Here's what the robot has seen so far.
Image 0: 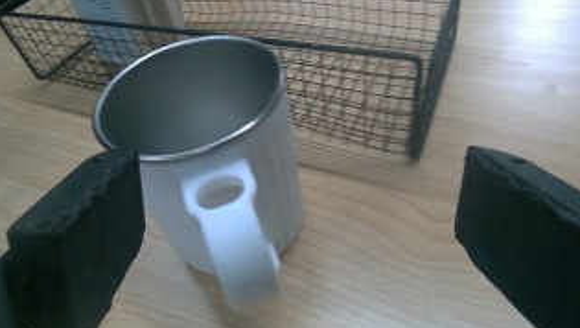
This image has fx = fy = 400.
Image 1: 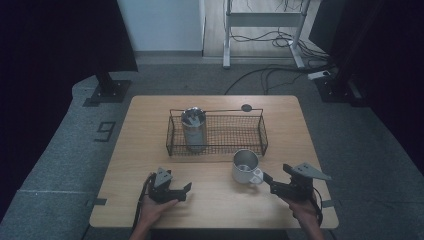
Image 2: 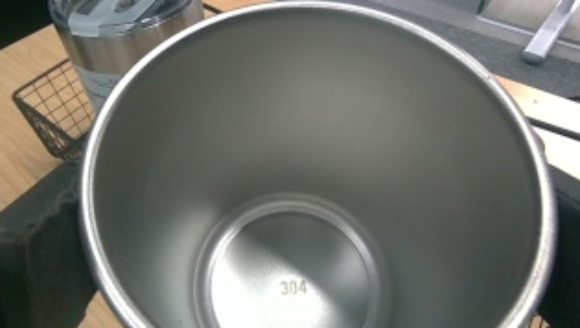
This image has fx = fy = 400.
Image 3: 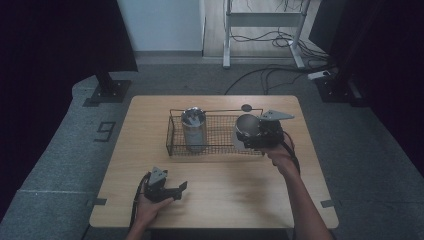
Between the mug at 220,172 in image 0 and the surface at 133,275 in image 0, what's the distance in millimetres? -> 121 millimeters
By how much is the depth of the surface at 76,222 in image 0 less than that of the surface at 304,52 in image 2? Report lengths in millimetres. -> 29 millimeters
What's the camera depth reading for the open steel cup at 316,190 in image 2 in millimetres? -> 118 millimeters
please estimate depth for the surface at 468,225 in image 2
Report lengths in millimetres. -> 86 millimeters
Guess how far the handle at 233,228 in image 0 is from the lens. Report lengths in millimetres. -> 137 millimeters
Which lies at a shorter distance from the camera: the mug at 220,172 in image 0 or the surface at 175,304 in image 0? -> the mug at 220,172 in image 0
